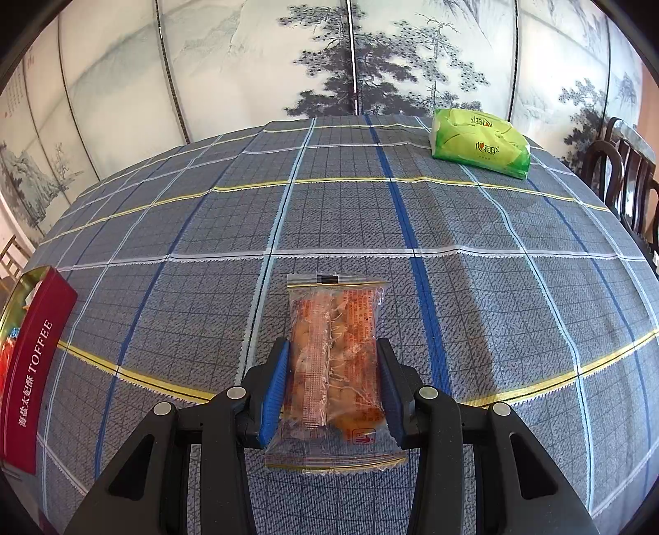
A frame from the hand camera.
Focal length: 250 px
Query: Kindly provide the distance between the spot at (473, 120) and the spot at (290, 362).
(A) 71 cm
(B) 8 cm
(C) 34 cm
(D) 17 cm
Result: C
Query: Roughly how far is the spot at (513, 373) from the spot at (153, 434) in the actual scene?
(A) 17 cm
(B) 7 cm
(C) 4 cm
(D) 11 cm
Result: A
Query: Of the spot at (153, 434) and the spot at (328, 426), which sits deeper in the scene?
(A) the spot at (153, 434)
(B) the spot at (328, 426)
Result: B
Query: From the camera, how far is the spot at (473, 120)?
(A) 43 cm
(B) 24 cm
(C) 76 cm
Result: B
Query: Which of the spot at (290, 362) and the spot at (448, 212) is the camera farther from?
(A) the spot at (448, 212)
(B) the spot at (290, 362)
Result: A
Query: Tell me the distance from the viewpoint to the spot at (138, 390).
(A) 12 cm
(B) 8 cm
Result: A
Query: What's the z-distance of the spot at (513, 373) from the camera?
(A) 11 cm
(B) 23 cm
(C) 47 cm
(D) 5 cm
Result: A
